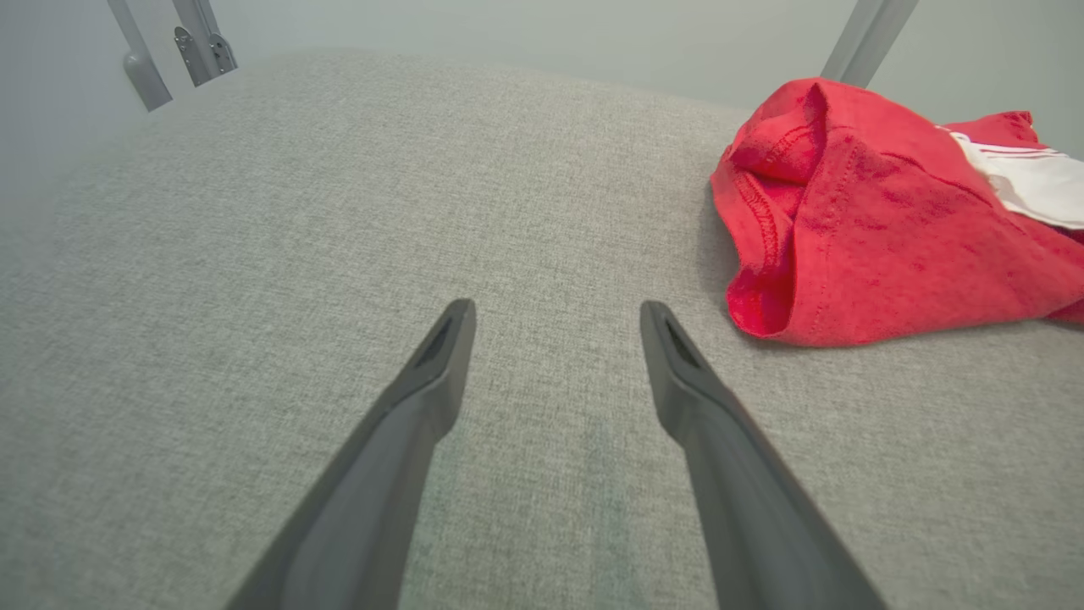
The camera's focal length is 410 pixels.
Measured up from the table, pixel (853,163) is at 2.1 inches.
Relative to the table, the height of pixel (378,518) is 2.4 inches.
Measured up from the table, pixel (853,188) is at 1.8 inches.
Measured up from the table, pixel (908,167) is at 2.1 inches.
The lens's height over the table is 5.2 inches.
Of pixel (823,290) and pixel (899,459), pixel (899,459) is lower.
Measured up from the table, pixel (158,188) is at 0.0 inches.
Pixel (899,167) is 2.1 inches above the table.
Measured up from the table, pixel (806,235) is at 1.4 inches.
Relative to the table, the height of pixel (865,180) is 1.9 inches.
